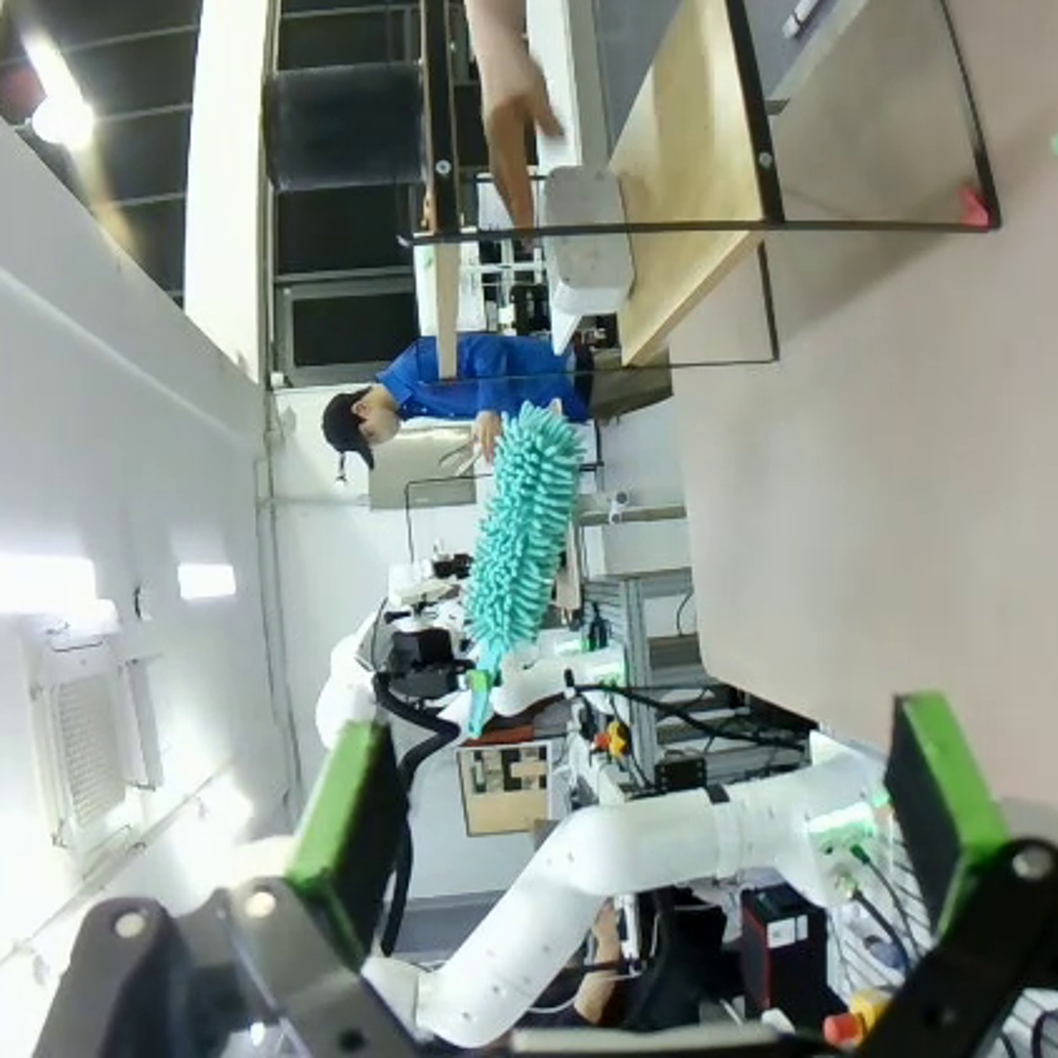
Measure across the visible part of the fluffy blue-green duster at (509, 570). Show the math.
Physical size ≈ 8.5 cm
Opposite edges: (475, 563), (551, 579)
Size in the image = √((551 − 475)² + (579 − 563)²) = 78 px
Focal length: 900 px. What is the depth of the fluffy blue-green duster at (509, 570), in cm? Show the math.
Depth = focal length × physical size / size in the image = 900 × 8.5 / 78 = 98.1 cm
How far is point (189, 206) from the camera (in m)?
5.338
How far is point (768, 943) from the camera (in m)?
2.070
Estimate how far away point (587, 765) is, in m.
2.763
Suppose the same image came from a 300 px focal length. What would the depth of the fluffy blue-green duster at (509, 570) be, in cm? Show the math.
Depth = focal length × physical size / size in the image = 300 × 8.5 / 78 = 32.7 cm
